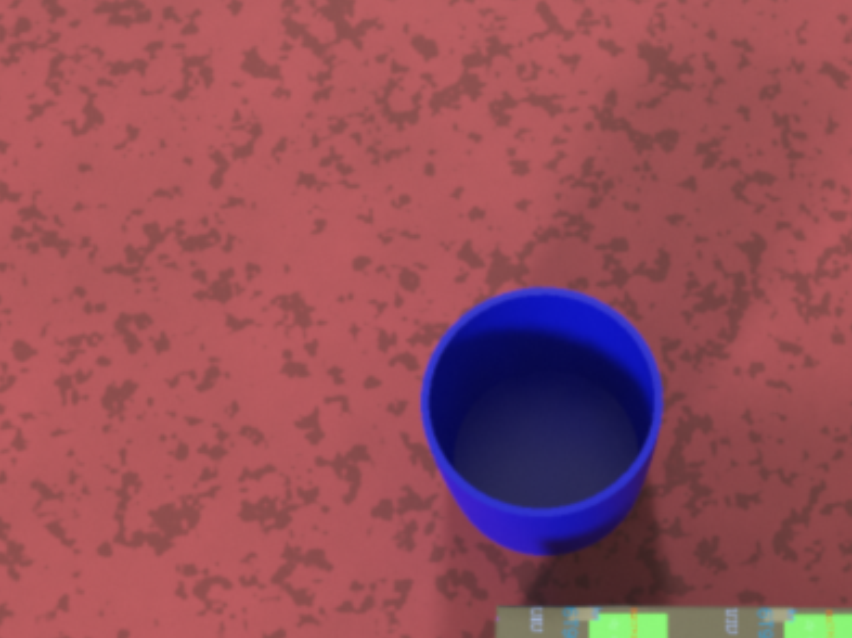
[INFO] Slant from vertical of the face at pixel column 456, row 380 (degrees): 3 degrees
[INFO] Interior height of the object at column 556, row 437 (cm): 6 centimeters
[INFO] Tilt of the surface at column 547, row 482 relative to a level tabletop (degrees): 0 degrees
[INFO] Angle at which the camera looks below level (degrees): 67 degrees
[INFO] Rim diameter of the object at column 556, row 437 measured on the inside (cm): 7 centimeters
